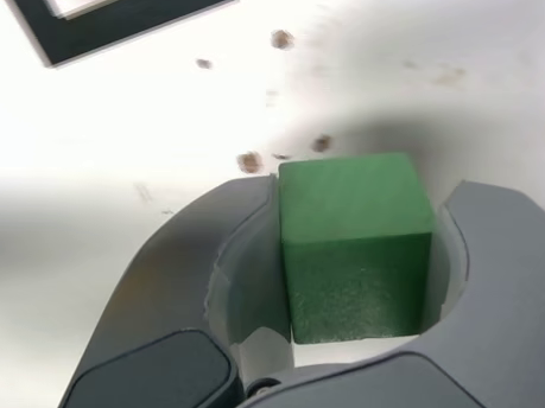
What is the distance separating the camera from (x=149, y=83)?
0.230 m

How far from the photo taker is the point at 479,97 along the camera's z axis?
224mm

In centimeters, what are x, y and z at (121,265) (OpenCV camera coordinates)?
(-9.5, 3.9, 29.3)

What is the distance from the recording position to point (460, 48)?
0.697 ft

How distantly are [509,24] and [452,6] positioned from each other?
0.090 feet

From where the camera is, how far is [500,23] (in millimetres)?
206

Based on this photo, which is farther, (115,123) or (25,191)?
(25,191)

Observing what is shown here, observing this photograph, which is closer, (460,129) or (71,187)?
(460,129)

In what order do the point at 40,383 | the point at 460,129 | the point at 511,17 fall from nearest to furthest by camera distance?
the point at 511,17 < the point at 460,129 < the point at 40,383

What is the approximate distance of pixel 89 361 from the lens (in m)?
0.073

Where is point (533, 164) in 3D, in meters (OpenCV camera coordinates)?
(0.137, -0.021, 0.240)

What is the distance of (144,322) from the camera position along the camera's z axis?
7.8 cm

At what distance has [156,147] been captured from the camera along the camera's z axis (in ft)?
0.813

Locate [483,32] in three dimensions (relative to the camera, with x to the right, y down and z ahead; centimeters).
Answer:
(9.5, -7.7, 20.9)

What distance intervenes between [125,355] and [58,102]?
0.200 metres

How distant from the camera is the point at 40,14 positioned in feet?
0.709

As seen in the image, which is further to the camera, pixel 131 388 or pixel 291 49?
pixel 291 49

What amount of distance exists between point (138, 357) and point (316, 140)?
18.3 cm

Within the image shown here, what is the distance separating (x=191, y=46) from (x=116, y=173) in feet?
0.274

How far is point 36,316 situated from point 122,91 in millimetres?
184

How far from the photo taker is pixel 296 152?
0.245 metres

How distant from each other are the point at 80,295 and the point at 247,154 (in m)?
0.157

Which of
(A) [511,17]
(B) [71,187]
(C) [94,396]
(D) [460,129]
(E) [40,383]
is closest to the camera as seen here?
(C) [94,396]
